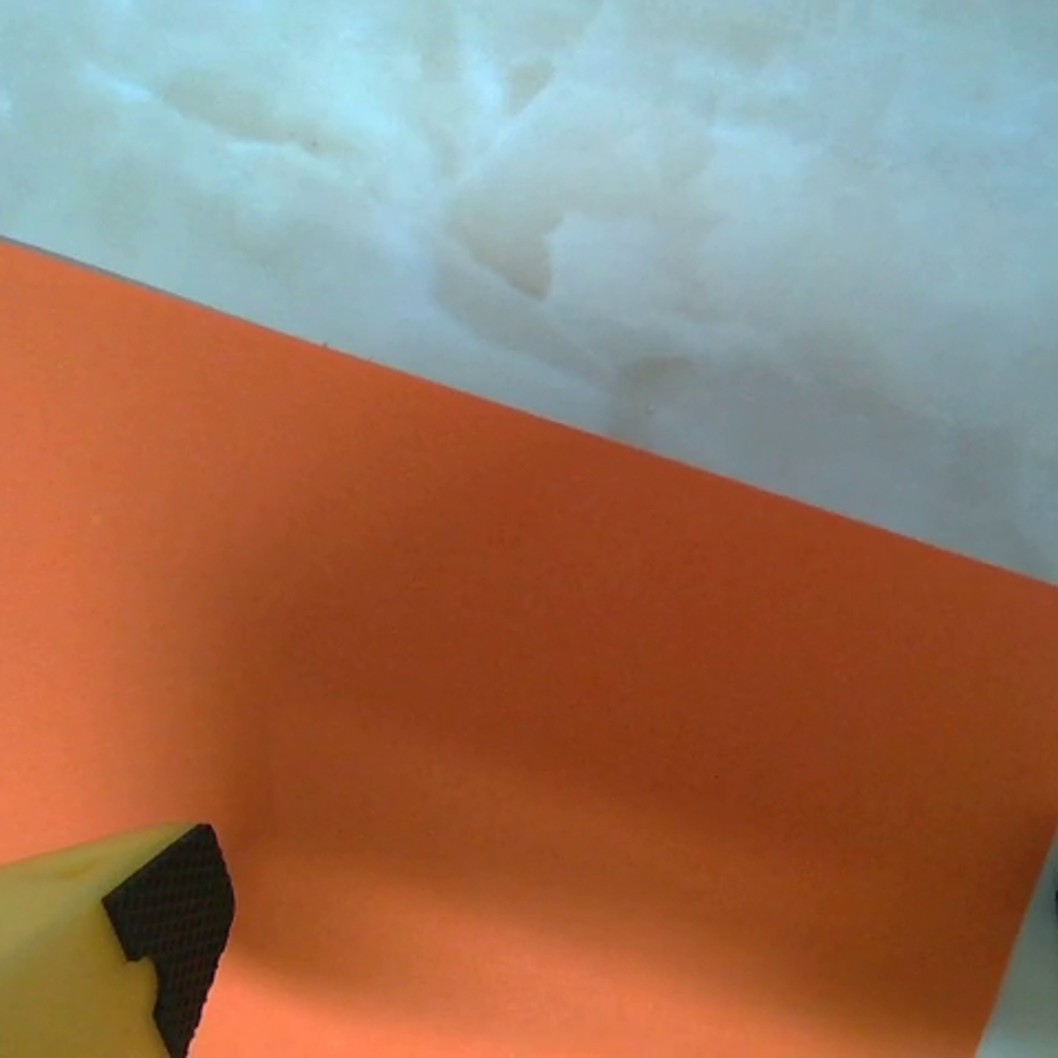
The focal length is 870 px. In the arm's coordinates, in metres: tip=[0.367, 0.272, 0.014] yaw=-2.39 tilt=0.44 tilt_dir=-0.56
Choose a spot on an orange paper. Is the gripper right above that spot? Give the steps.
Orange paper: at (583, 743)
Spot straight below the gripper: (649, 851)
Error right in the picture ≈ -0.007 m
Error up in the picture ≈ 0.012 m
Picture right, in the arm's axes = (cos(yaw), sin(yaw)) = (cos(-2.39), sin(-2.39)) = (-0.731, -0.683)
Picture up, in the arm's axes = (-sin(yaw), cos(yaw)) = (0.683, -0.731)
Move = error right · picture right + error up · picture up = -0.007 · (-0.731, -0.683) + 0.012 · (0.683, -0.731) = (0.013, -0.004) m
New position = tip + move = (0.367, 0.272) + (0.013, -0.004) = (0.380, 0.268) m
Length of the move = √(0.013² + (-0.004)²) = 0.014 m
Lined up (within 0.02 m)? 0.014 < 0.02, so yes
